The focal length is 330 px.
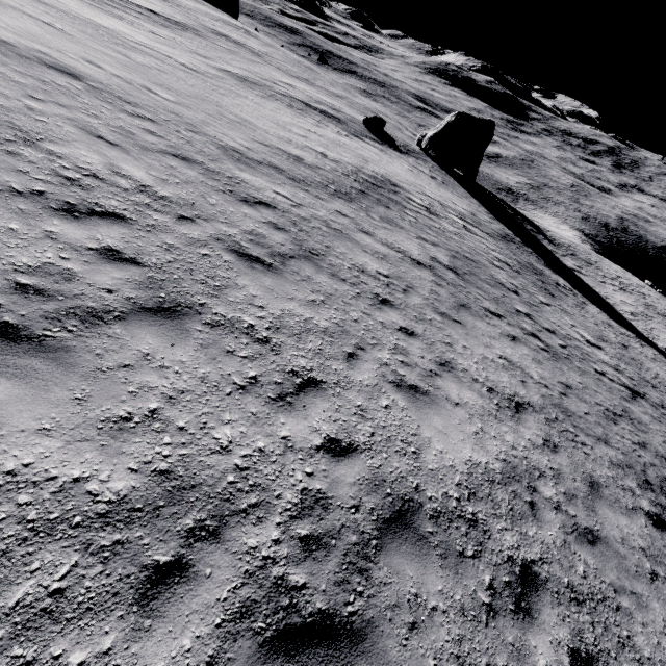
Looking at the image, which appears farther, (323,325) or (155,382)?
(323,325)

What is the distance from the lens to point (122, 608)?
2430 millimetres

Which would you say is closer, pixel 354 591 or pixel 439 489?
pixel 354 591

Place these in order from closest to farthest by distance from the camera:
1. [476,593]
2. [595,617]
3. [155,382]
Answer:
[155,382]
[476,593]
[595,617]

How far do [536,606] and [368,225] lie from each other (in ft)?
36.4

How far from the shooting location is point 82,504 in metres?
2.69

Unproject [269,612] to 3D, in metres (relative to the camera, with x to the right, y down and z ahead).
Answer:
(-0.56, 2.44, 2.90)

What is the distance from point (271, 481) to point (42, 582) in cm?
194

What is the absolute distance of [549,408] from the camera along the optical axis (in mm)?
9008

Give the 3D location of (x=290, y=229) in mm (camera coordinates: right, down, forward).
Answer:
(-1086, -2667, 8578)

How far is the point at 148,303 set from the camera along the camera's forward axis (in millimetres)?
4512

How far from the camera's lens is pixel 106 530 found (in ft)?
8.74

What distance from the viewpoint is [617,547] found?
6.36 metres

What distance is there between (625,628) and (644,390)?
14.5 m

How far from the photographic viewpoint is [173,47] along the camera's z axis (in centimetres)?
2445

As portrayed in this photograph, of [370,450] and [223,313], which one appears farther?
[223,313]

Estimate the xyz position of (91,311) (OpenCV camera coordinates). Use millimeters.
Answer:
(-2881, -254, 3965)

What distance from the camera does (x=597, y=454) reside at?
28.1ft

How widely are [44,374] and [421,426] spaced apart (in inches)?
204

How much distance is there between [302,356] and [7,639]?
13.1 feet

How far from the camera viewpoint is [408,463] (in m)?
5.00

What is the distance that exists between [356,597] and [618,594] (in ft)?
17.2

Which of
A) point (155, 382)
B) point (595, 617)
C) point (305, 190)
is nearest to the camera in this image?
point (155, 382)
